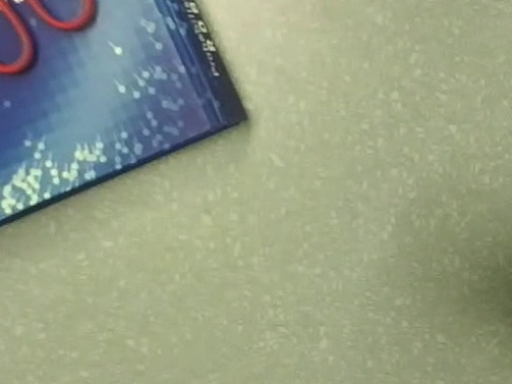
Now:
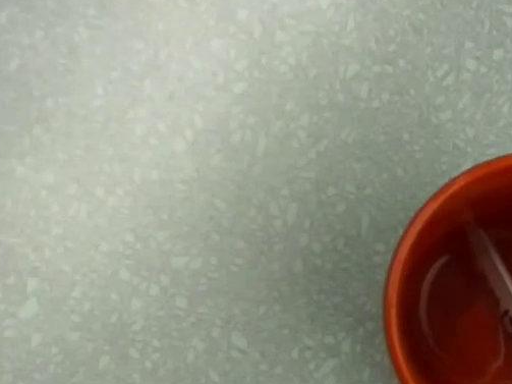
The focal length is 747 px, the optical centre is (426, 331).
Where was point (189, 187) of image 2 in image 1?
[396, 259]
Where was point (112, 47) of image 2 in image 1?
[335, 187]
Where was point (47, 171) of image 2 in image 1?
[315, 267]
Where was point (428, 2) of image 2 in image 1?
out of view
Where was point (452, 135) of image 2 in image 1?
out of view
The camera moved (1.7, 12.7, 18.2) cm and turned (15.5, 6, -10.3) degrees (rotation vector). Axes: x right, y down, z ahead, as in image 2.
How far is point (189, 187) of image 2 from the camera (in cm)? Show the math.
Match in image 1: (396, 259)
Lens distortion: small
Without the rotation = (396, 259) rotated by (-15.5, -6, 10.3) degrees = (312, 450)
Shift in y = 450 − 187 = 263 px
Pixels from centre = 450 − 331 = 119 px
Depth = (focal length × move down − pixels from centre × move ahead) / shift = (747 × 12.7 − 119 × 18.2) / 263 = (9486.9 − 2165.8) / 263 = 7321.1 / 263 = 27.8 cm
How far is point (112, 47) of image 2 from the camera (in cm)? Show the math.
Match in image 1: (335, 187)
Lens distortion: small
Without the rotation = (335, 187) rotated by (-15.5, -6, 10.3) degrees = (266, 368)
Shift in y = 368 − 47 = 321 px
Pixels from centre = 368 − 331 = 37 px
Depth = (focal length × move down − pixels from centre × move ahead) / shift = (747 × 12.7 − 37 × 18.2) / 321 = (9486.9 − 673.4) / 321 = 8813.5 / 321 = 27.5 cm
